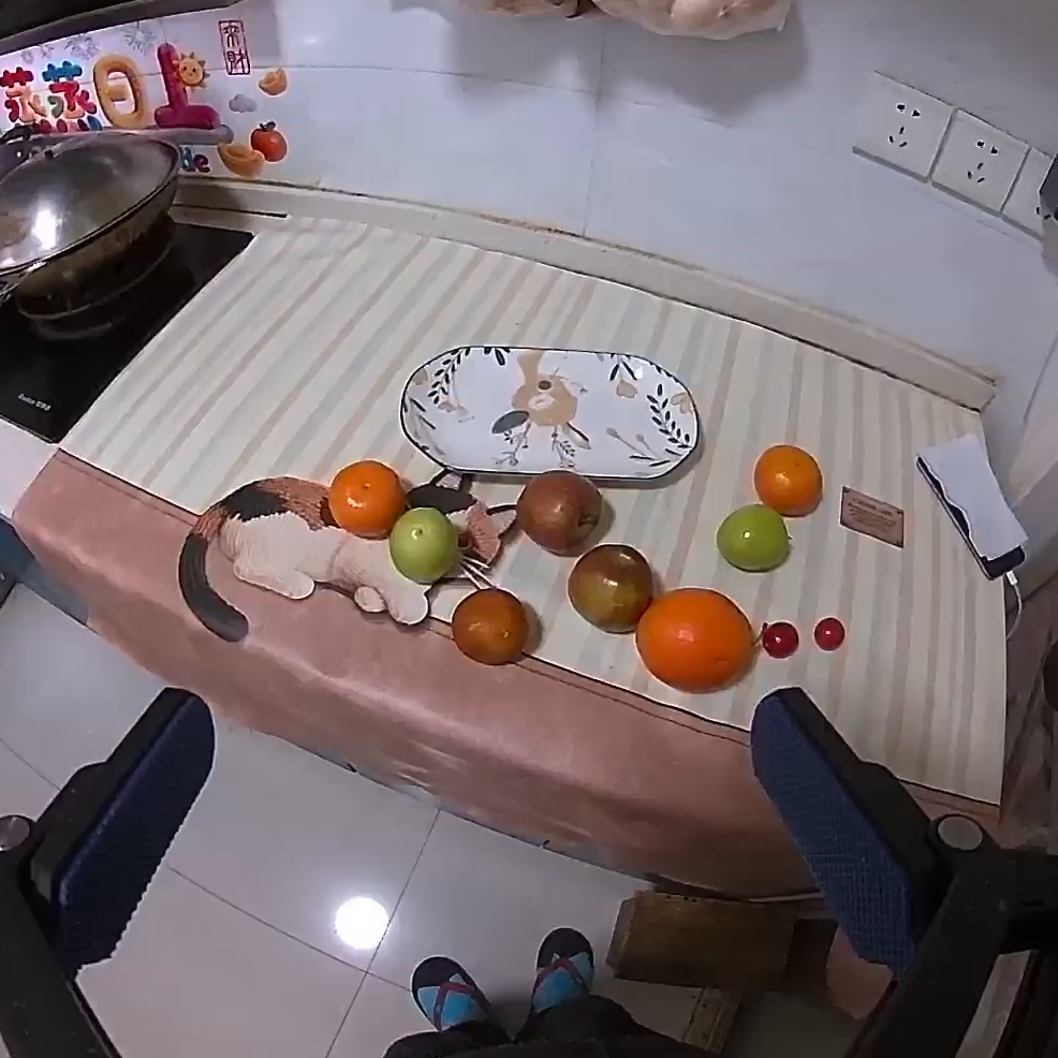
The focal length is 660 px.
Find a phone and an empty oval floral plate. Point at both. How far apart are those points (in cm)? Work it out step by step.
Phone: at (999, 562), depth ≈ 52.2 cm
Empty oval floral plate: at (550, 413), depth ≈ 62.8 cm
Offset across the image ≈ 49.1 cm
Depth offset = 62.8 − 52.2 = 10.6 cm
Straight-line distance = √(offset across the image² + depth offset²) = √(49.1² + 10.6²) = 50.2 cm
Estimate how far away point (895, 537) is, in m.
0.555
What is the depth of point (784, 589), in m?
0.527
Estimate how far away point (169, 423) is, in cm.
63.5
